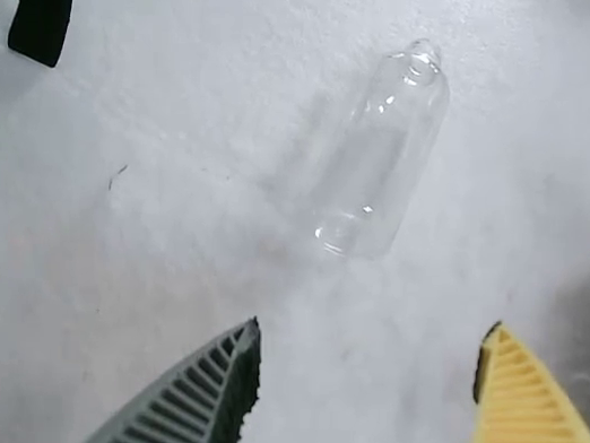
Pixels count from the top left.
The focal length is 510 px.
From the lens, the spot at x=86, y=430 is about 17.5 cm away.
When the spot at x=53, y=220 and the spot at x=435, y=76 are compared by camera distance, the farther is the spot at x=435, y=76.
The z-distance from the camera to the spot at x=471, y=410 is 19.8 cm.
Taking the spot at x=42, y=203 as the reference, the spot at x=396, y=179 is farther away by 3.3 cm.
